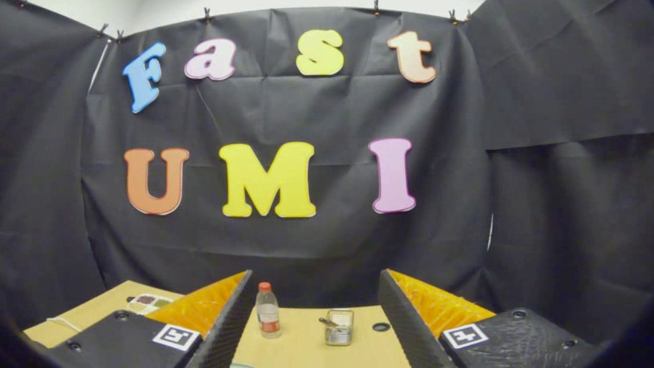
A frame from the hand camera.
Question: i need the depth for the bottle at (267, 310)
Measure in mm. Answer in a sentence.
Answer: The bottle at (267, 310) appears at a camera distance of 597 millimeters.

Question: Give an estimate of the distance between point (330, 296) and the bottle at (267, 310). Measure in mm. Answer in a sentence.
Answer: The distance from point (330, 296) to the bottle at (267, 310) is 422 millimeters.

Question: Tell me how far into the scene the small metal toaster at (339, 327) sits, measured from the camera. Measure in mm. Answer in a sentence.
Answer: The small metal toaster at (339, 327) sits 613 millimeters from the camera.

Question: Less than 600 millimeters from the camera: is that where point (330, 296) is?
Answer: No

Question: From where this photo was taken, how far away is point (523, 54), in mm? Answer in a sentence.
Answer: The camera is separated from point (523, 54) by 579 millimeters.

